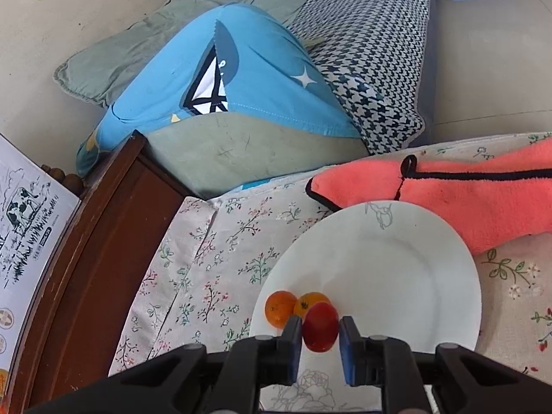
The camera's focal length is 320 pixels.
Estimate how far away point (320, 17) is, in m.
0.693
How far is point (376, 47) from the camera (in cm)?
49.7
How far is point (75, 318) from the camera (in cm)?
35.2
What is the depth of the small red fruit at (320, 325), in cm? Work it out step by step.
True span ≈ 2.2 cm
Endpoints: (320, 302), (320, 352)
Span in the image = 352 - 302 = 50 px
Depth = focal length * true span / span in the image = 320 * 2.2 / 50 = 14.1 cm
